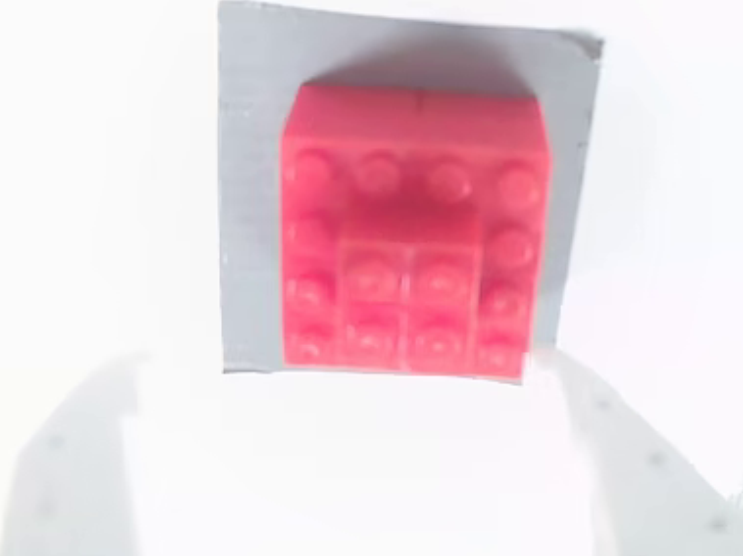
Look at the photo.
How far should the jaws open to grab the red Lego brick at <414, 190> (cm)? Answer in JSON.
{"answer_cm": 3.1}
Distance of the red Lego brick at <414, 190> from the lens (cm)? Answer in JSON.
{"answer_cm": 12.6}
